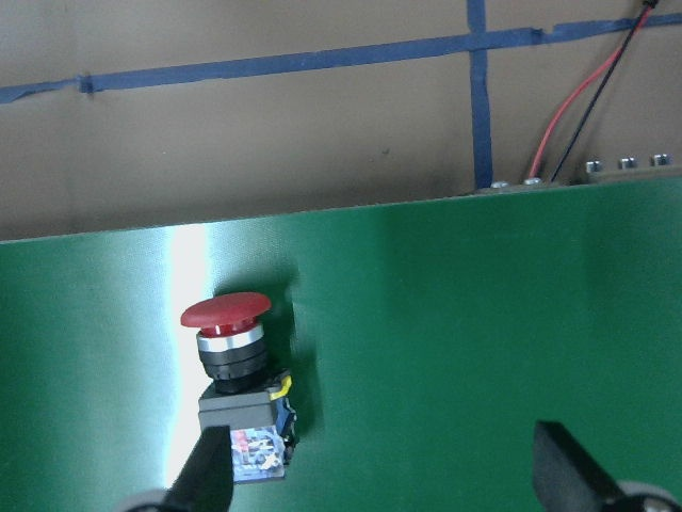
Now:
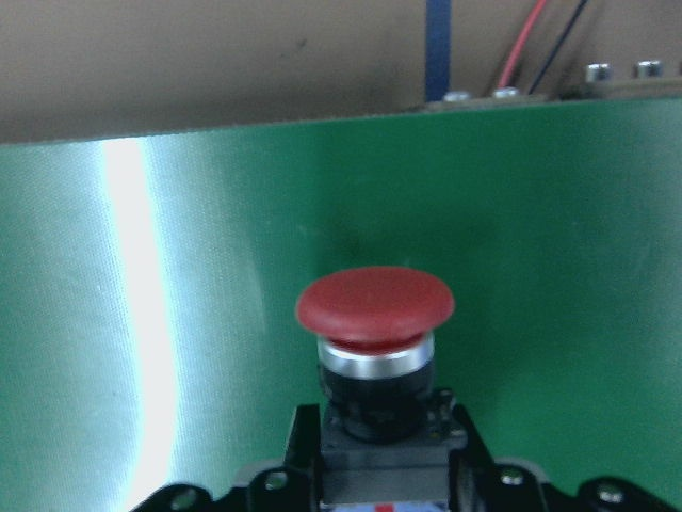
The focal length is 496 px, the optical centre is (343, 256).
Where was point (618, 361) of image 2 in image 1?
[631, 367]
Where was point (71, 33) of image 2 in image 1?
[228, 151]
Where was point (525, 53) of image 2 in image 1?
[547, 153]
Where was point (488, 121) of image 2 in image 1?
[521, 199]
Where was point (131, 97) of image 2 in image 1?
[266, 192]
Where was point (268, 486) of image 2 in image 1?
on the gripper
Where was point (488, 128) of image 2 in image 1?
[522, 204]
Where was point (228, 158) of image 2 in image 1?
[351, 227]
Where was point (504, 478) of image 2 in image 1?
on the gripper
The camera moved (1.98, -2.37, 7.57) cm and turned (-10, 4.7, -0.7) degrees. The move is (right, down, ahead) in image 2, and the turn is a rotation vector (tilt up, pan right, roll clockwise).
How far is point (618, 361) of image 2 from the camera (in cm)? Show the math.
In image 1: (631, 367)
Lens distortion: small
Without the rotation = (631, 367) rotated by (10, -4.7, 0.7) degrees = (572, 279)
Disparity in y = 279 - 361 = -82 px
Pixels from centre = 279 - 256 = 23 px
Depth = (focal length * move down - pixels from centre * move ahead) / disparity = (496 * (-2.37) - 23 * 7.57) / (-82) = (-1175.52 - 174.11) / (-82) = -1349.63 / (-82) = 16.5 cm
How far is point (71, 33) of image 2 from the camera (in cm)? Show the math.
In image 1: (228, 151)
Lens distortion: small
Without the rotation = (228, 151) rotated by (10, -4.7, 0.7) degrees = (178, 50)
Disparity in x = 178 - 71 = 107 px
Pixels from centre = 178 - 343 = -165 px
Depth = (focal length * move right - pixels from centre * move ahead) / disparity = (496 * 1.98 - (-165) * 7.57) / 107 = (982.08 - (-1249.05)) / 107 = 2231.13 / 107 = 20.9 cm
